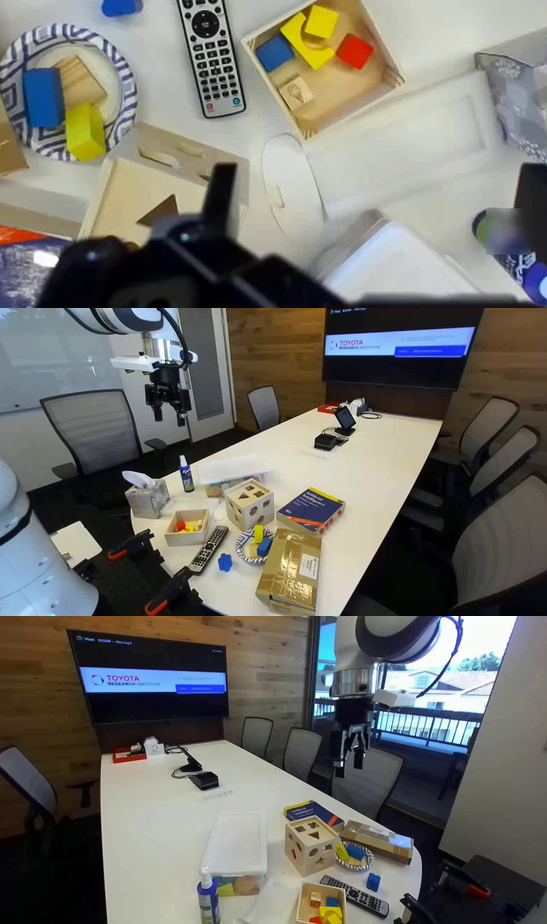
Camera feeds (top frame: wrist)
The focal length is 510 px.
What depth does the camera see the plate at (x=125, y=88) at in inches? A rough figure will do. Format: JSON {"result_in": 22}
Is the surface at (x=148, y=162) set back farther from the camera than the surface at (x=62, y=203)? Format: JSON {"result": false}
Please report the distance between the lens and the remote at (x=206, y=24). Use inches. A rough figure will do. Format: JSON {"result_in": 22}
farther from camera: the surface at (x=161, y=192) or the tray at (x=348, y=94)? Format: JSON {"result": "tray at (x=348, y=94)"}
